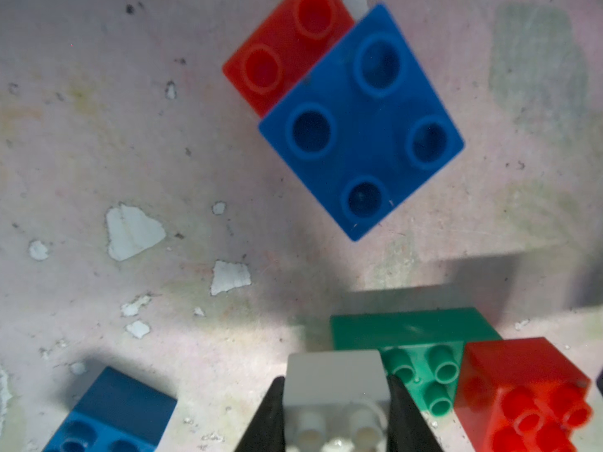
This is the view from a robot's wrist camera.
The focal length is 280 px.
Input: Must the jaws be moved left so they line up with the blue brick @ (x=118, y=420)? Yes or no?
Output: yes
